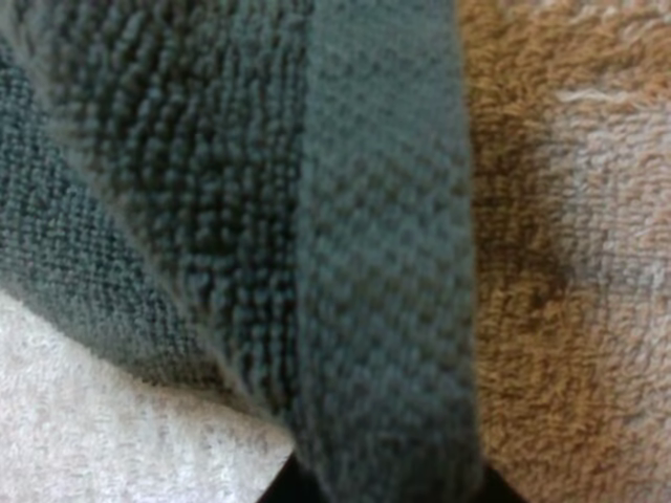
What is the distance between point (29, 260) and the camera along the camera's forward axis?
0.143m

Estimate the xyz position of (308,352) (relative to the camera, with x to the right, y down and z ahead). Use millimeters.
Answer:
(-6, 16, 110)

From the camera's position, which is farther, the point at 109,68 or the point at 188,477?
the point at 188,477

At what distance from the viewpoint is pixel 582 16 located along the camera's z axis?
109mm

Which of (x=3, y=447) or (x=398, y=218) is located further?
(x=3, y=447)

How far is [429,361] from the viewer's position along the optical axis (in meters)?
0.105

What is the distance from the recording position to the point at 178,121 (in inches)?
4.64

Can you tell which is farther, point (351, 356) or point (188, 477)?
point (188, 477)

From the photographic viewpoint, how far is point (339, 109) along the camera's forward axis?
0.373 ft

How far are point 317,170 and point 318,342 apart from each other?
30 millimetres

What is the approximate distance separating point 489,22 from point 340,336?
6.1cm

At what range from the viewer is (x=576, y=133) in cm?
11.5

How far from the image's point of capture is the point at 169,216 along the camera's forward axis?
0.118m

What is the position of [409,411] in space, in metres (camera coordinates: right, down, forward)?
(0.010, 0.024, 0.102)

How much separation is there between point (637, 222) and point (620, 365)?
0.095 ft

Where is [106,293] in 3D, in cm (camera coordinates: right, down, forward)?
(-5.3, 0.7, 14.3)

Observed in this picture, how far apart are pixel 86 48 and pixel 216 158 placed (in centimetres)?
2.9

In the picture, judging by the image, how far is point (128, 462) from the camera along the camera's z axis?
159mm

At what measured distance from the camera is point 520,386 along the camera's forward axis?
0.129m

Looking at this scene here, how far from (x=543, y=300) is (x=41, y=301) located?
0.111 meters
